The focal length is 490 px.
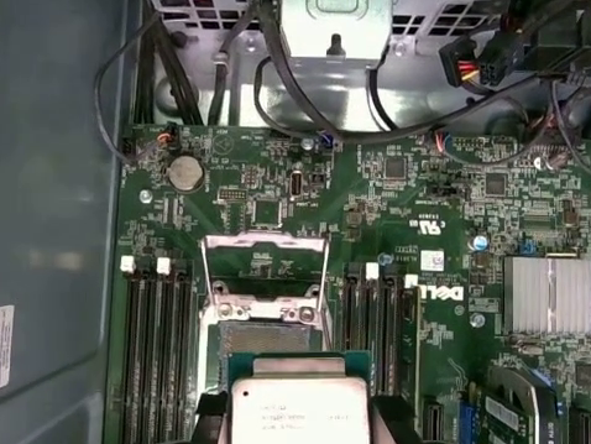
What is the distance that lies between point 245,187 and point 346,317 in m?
0.095

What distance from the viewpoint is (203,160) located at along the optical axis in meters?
0.289

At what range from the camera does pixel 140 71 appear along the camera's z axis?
30.5cm

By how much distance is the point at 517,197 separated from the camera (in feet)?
0.954

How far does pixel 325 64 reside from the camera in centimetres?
21.8

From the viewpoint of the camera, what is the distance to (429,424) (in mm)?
270

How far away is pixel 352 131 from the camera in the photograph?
29.3cm

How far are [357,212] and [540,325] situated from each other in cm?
11.7

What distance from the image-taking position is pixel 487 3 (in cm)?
26.3

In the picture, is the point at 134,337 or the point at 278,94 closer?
the point at 134,337

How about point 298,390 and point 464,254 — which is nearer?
point 298,390

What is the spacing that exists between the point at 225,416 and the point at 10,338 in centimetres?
9.8

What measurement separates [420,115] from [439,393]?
0.542ft

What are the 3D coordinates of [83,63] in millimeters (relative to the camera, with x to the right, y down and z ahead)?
(-103, -77, 231)

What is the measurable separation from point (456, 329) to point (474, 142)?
0.358ft

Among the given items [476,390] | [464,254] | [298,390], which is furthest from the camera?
[464,254]

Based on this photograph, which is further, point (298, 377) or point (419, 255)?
point (419, 255)

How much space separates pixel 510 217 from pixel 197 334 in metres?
0.193

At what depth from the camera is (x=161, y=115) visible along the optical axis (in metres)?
0.307

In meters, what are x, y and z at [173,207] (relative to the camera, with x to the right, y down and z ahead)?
(-0.072, -0.009, 0.286)

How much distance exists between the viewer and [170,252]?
0.284 m

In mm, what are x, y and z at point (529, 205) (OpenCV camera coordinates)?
(136, -9, 290)

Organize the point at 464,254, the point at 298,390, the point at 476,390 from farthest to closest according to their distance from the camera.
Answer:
the point at 464,254 → the point at 476,390 → the point at 298,390
